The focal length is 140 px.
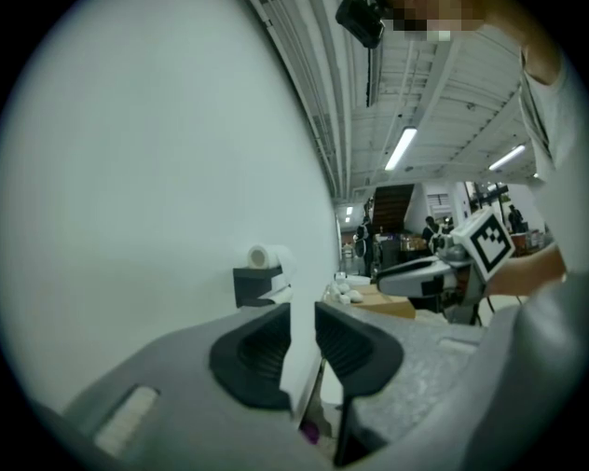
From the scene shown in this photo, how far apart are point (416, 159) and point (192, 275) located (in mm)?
3653

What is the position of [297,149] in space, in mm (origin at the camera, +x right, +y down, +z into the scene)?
(22, -601, 893)

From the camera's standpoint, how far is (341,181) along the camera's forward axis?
9.617ft

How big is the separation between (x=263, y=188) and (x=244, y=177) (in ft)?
0.34

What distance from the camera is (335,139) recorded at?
5.612ft

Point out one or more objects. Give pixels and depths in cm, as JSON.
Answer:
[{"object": "roll", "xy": [267, 256], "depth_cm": 30.3}]

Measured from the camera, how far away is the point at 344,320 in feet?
0.25

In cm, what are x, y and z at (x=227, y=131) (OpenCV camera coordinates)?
(-16.6, -25.7, 28.4)

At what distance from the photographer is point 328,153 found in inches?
82.37

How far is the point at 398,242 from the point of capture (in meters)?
3.27

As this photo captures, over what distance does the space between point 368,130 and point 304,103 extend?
128.4cm

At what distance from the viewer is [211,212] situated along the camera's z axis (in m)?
0.25

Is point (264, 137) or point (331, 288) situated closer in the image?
point (264, 137)

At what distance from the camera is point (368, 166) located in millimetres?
2767

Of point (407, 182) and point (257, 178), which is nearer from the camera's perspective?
point (257, 178)

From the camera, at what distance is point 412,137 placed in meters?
1.36

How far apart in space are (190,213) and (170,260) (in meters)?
0.09
